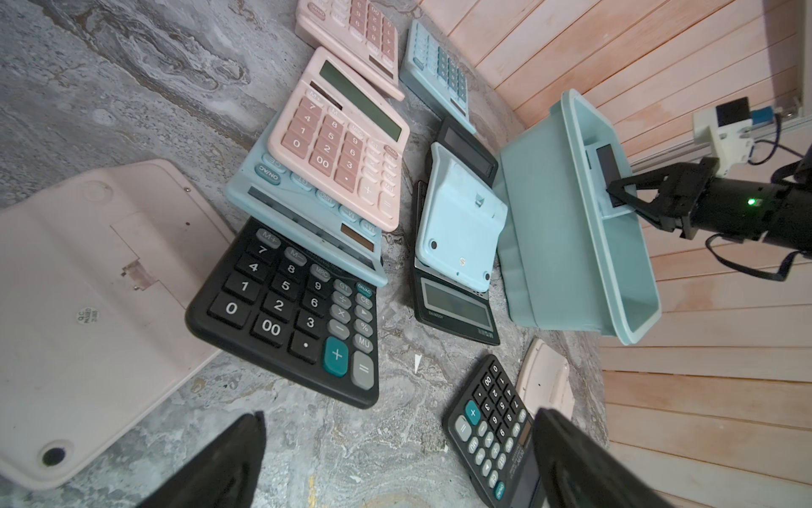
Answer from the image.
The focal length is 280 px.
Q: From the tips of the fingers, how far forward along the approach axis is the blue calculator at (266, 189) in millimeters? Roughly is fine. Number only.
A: 128
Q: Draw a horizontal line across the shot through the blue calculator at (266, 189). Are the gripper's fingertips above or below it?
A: below
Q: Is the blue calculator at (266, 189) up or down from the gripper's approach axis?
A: up
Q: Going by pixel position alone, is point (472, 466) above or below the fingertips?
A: below
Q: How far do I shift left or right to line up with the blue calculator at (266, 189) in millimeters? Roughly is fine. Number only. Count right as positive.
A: -88
